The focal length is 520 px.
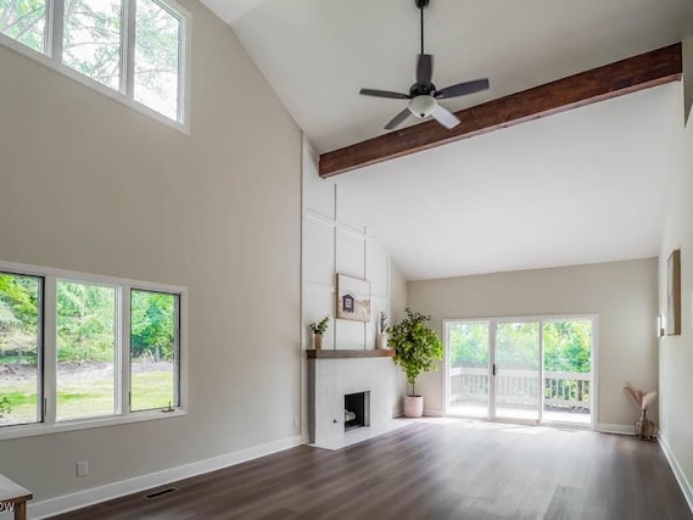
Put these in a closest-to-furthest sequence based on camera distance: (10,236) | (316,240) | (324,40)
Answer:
(10,236), (324,40), (316,240)

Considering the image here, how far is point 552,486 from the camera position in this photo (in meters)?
5.16

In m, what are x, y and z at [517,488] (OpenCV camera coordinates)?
(1.66, 2.23, 5.06)

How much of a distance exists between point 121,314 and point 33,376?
0.91 m

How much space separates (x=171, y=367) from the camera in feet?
17.4

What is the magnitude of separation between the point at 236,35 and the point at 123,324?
3.71 m

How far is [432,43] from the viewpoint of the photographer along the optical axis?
18.2 feet

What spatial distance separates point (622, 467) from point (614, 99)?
4112 millimetres

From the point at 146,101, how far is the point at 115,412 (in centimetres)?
305

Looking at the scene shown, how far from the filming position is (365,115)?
670cm

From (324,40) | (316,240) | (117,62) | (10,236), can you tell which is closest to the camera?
(10,236)

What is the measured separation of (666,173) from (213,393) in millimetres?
6003

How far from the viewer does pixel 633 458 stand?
21.0 ft

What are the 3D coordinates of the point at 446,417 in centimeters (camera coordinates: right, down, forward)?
(184, 291, 957)

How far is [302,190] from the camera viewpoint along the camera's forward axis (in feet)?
23.9

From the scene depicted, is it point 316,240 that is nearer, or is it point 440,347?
point 316,240

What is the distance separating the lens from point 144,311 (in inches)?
200

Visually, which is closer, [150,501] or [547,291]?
[150,501]

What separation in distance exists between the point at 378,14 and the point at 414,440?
5593 millimetres

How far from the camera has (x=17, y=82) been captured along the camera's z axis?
4.06 metres

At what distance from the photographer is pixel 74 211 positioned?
14.5 feet

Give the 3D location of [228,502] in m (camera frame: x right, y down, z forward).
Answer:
(-1.06, 2.17, 4.60)

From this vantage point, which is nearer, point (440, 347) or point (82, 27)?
point (82, 27)
